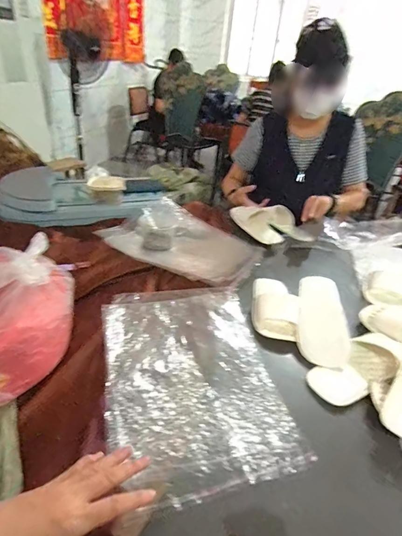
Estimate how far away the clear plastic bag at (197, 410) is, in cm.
60.3
